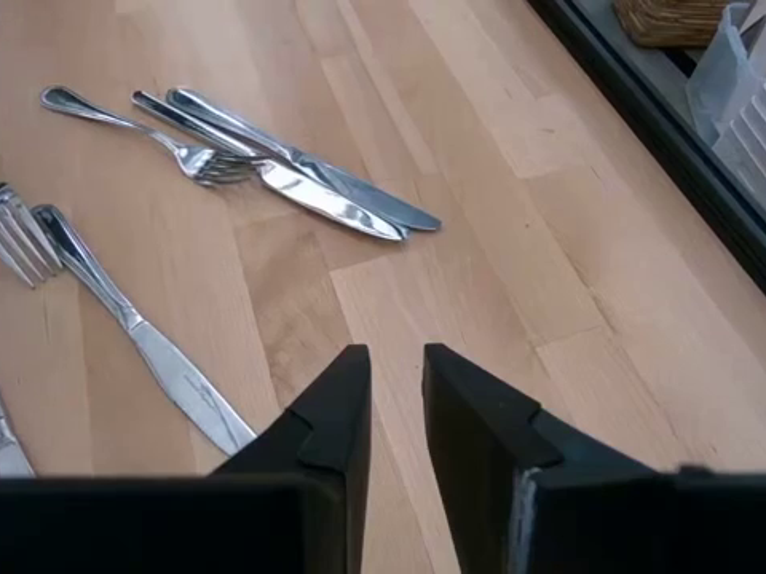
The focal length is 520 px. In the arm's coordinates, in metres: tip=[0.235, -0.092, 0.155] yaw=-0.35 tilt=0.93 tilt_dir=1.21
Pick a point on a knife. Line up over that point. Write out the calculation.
Knife: at (184, 98)
Where the gripper would land: (362, 506)
Gap right in the image ≈ -0.124 m
Gap up in the image ≈ 0.267 m
Image right, in the arm's axes = (cos(yaw), sin(yaw)) = (cos(-0.35), sin(-0.35)) = (0.939, -0.343)
Image up, in the arm's axes = (-sin(yaw), cos(yaw)) = (0.343, 0.939)
Move = gap right · image right + gap up · image up = -0.124 · (0.939, -0.343) + 0.267 · (0.343, 0.939) = (-0.025, 0.293) m
Target = tip + move = (0.235, -0.092) + (-0.025, 0.293) = (0.210, 0.201) m
Distance to move = √((-0.025)² + 0.293²) = 0.294 m
Lined up before the move (within 0.02 m)? 0.294 ≥ 0.02, so no
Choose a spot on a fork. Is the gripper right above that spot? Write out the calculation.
Fork: at (3, 222)
Where the gripper would land: (362, 506)
Gap right in the image ≈ -0.206 m
Gap up in the image ≈ 0.146 m
Image right, in the arm's axes = (cos(yaw), sin(yaw)) = (cos(-0.35), sin(-0.35)) = (0.939, -0.343)
Image up, in the arm's axes = (-sin(yaw), cos(yaw)) = (0.343, 0.939)
Move = gap right · image right + gap up · image up = -0.206 · (0.939, -0.343) + 0.146 · (0.343, 0.939) = (-0.143, 0.208) m
Target = tip + move = (0.235, -0.092) + (-0.143, 0.208) = (0.092, 0.116) m
Distance to move = √((-0.143)² + 0.208²) = 0.252 m
Lined up (within 0.02 m)? 0.252 ≥ 0.02, so no
